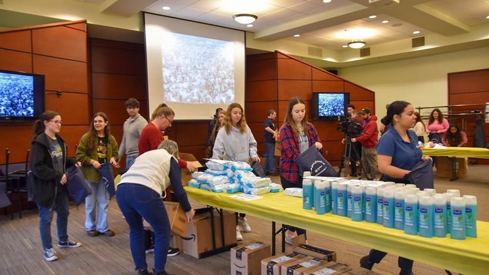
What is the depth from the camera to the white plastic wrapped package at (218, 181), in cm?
277.1
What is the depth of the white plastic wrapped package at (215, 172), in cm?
286.1
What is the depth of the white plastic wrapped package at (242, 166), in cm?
285.0
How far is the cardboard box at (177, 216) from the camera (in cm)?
268.4
